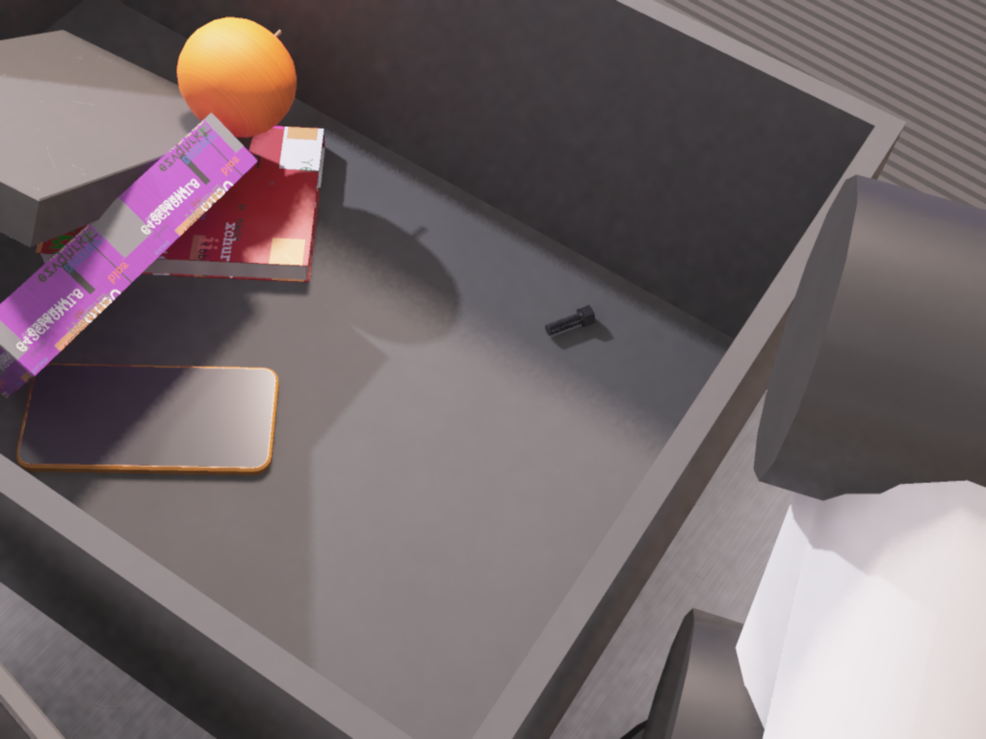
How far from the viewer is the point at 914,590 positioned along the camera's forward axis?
1.221 ft

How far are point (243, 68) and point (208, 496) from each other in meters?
0.26

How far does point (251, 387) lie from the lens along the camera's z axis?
741 millimetres

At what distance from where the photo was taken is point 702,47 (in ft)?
2.06

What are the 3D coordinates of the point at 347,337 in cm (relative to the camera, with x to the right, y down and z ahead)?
(-9.4, -2.1, 77.4)

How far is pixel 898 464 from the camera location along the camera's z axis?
14.61 inches

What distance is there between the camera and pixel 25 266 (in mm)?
788

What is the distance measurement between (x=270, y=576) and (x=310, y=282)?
8.13 inches

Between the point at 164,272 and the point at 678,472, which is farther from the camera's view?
the point at 164,272

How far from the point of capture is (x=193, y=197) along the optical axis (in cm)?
70.6

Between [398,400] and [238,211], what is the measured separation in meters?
0.17

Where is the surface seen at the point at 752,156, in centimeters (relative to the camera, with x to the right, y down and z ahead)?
(14.3, -11.8, 66.4)

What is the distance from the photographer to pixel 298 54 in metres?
0.84

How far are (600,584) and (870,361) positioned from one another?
0.504 ft

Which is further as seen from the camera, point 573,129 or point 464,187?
point 464,187

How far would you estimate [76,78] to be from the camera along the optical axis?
76.4cm

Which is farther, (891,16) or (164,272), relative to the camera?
(891,16)
